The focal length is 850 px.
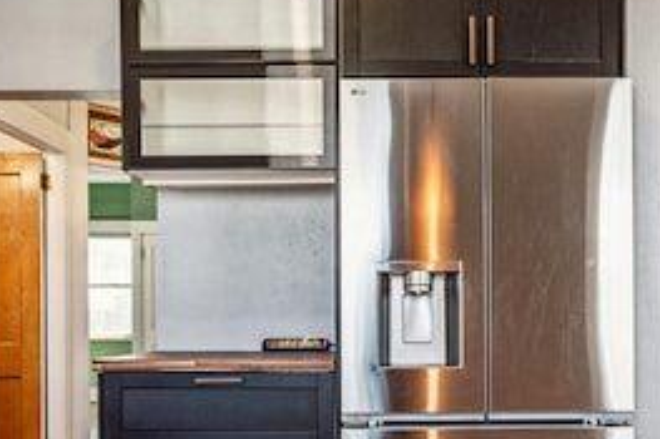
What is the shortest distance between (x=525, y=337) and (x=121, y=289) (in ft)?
27.3

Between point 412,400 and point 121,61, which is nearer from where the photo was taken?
point 412,400

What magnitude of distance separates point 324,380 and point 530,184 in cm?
93

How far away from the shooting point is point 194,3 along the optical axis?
10.9 ft

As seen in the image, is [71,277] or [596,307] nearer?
[596,307]

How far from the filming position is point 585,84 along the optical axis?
2723mm

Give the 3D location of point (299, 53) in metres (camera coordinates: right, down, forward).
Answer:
(-0.10, -0.59, 3.26)

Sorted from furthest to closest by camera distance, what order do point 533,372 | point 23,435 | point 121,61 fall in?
point 23,435 → point 121,61 → point 533,372

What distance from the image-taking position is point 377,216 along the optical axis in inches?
107

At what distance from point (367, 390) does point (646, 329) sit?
96 cm

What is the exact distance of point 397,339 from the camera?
270cm

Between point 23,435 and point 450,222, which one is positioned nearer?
point 450,222

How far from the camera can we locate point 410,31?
9.40 ft

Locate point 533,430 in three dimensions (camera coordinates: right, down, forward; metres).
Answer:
(0.64, 0.66, 2.60)

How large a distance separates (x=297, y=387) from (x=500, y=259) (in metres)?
0.81

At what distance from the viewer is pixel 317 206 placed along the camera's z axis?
3668 millimetres

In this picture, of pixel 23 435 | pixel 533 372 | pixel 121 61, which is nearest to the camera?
pixel 533 372

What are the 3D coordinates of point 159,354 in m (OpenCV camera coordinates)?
(-0.65, 0.53, 3.28)

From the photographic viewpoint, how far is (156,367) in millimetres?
2914

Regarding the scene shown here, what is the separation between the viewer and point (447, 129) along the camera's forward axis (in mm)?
2738

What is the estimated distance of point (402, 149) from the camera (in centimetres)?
273

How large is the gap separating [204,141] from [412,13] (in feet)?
3.08

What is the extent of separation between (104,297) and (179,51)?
762 cm
